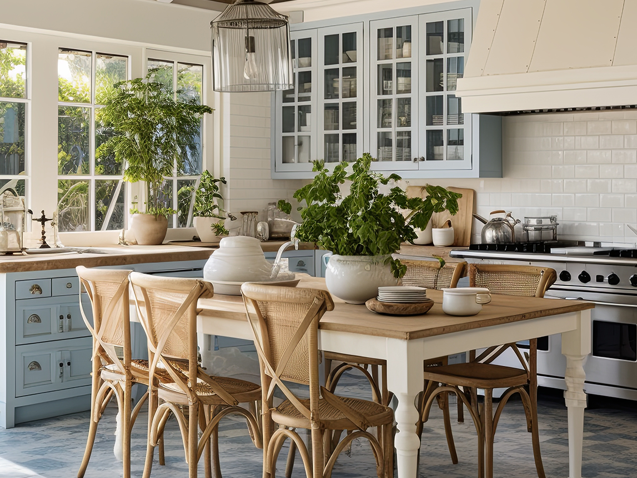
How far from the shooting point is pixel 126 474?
391 cm

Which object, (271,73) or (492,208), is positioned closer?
(271,73)

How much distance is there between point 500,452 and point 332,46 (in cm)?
351

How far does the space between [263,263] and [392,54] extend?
3058mm

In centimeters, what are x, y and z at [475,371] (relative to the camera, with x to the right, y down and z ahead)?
(70, 59, 419)

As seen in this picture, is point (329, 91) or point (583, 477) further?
point (329, 91)

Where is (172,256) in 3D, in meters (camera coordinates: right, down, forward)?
(-0.94, 0.11, 5.97)

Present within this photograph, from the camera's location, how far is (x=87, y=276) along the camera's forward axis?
4097mm

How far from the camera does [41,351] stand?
17.7ft

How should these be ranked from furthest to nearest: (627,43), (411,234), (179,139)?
(179,139) > (627,43) > (411,234)

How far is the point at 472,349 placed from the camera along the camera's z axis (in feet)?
11.8

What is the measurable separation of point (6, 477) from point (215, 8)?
4264 mm

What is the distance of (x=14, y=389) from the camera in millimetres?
5247

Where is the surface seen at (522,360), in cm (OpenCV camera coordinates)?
(96, 57, 445)

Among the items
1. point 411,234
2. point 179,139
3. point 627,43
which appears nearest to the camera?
point 411,234

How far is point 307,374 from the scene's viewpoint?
333 centimetres

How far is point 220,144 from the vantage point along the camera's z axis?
7.36 metres

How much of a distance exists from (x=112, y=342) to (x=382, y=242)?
1.30 metres

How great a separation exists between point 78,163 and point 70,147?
133mm

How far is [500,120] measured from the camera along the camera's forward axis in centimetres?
667

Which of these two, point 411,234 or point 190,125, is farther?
point 190,125

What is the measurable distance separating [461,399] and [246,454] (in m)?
1.11

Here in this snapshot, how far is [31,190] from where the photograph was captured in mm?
6174
